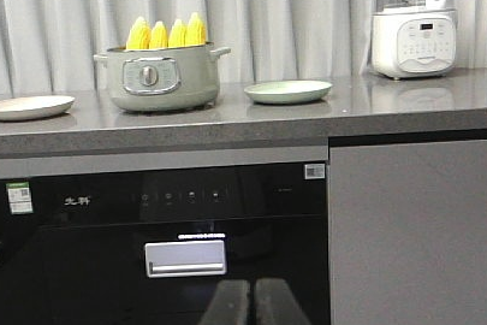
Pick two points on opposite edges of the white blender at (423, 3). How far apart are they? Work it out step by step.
Real size ≈ 20.7 cm
Edge pixels: (376, 3), (453, 3)
Size in the image = 453 - 376 = 77 px
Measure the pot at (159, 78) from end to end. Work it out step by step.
Real size ≈ 23.2 cm
Edge pixels: (107, 81), (216, 75)
Size in the image = sqrt((216 - 107)^2 + (81 - 75)^2) = 109 px
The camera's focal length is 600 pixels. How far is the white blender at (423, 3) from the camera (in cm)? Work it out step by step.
Distance from the camera = focal length * real size / size in the image = 600 * 20.7 / 77 = 161.3 cm
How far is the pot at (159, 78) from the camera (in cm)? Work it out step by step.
Distance from the camera = focal length * real size / size in the image = 600 * 23.2 / 109 = 127.7 cm
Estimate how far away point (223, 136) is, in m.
1.15
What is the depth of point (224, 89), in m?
1.58
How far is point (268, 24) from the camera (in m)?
1.72
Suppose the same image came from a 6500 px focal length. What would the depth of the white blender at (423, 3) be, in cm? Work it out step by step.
Distance from the camera = focal length * real size / size in the image = 6500 * 20.7 / 77 = 1747.4 cm
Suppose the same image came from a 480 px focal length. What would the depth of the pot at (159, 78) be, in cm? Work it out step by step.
Distance from the camera = focal length * real size / size in the image = 480 * 23.2 / 109 = 102.2 cm
